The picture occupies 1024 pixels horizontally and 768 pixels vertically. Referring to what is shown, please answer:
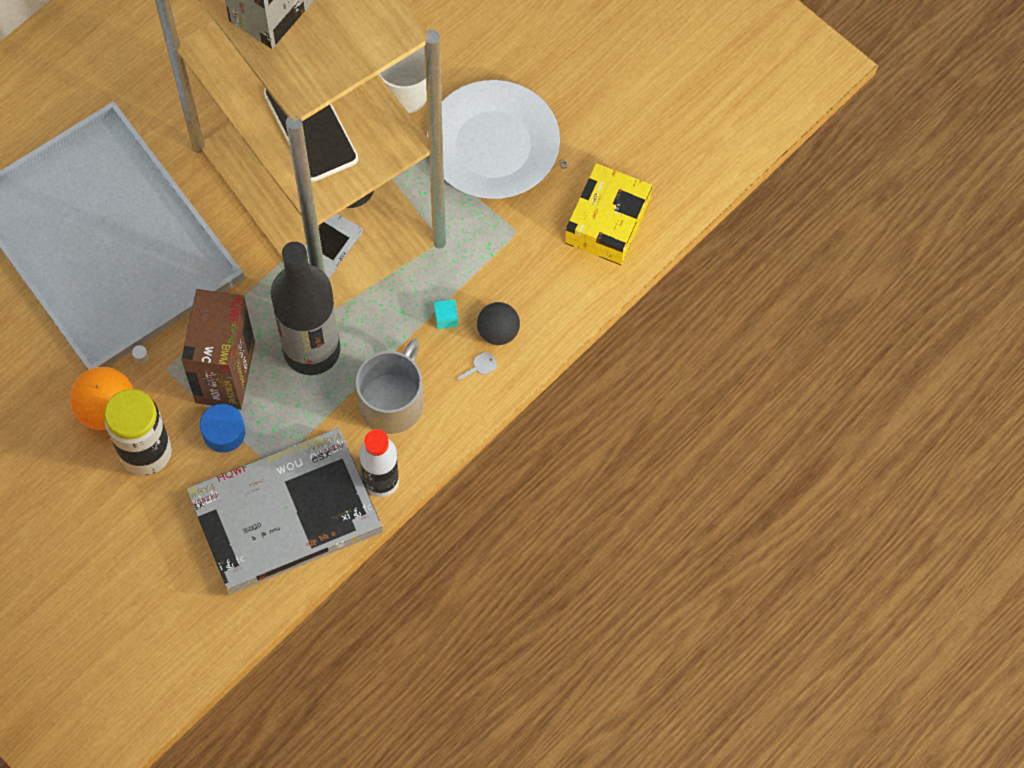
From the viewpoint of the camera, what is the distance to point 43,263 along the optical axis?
2.992 m

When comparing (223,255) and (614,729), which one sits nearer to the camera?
(223,255)

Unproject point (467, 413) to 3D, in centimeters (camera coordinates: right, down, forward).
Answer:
(-5.8, 3.8, 292.7)

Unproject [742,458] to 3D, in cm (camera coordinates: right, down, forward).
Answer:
(39.5, 12.8, 385.7)

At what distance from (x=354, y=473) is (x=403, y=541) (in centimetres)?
94.3

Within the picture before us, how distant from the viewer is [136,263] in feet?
9.824

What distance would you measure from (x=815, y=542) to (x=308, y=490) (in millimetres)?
1230

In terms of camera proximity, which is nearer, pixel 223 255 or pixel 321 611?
pixel 223 255

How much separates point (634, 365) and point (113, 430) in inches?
53.47

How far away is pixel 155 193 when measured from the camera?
119.38 inches

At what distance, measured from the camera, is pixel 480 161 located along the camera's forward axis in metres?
3.056

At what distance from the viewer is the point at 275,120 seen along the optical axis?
276.8 cm

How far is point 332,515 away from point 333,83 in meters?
0.614

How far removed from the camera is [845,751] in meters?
3.674

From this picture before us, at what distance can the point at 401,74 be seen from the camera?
3096 millimetres

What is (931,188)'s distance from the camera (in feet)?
13.286

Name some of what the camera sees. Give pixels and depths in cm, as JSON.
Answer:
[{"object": "card", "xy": [336, 241], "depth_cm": 300.2}, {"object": "box", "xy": [608, 214], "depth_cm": 297.4}]

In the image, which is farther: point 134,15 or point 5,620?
point 134,15
